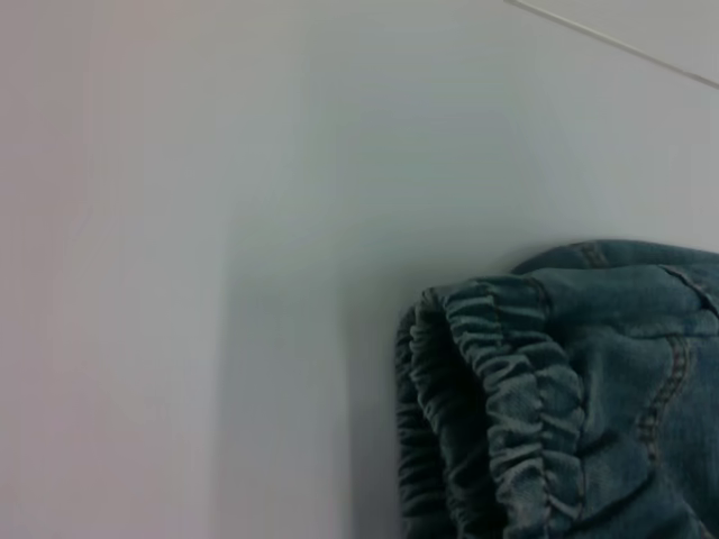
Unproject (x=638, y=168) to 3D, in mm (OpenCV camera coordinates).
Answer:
(136, -50, 328)

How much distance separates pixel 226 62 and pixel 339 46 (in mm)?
51

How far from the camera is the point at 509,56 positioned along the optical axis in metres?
0.32

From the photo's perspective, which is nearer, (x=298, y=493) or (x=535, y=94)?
(x=298, y=493)

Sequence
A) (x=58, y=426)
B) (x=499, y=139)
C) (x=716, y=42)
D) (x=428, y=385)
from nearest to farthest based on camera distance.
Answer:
(x=58, y=426) → (x=428, y=385) → (x=499, y=139) → (x=716, y=42)

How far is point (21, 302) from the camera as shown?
0.590 ft

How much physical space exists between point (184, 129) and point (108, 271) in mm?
56

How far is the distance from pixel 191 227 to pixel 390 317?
2.84 inches

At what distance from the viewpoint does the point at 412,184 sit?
0.26m

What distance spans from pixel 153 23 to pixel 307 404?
13.8cm

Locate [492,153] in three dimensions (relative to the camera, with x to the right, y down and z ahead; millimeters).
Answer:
(59, -50, 286)

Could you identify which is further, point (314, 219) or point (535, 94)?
point (535, 94)

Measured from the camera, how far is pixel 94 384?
18.0 cm

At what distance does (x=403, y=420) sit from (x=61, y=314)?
10.5cm

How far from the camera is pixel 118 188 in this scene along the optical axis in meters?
0.20

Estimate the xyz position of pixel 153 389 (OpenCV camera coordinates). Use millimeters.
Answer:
(-54, 32, 187)

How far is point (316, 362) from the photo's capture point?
0.21 meters

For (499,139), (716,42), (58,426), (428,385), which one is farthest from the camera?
(716,42)

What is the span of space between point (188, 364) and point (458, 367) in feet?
0.27

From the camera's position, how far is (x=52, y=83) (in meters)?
0.21

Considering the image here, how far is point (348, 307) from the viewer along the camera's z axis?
226 millimetres

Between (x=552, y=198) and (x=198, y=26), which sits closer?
(x=198, y=26)

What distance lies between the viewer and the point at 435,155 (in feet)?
0.89
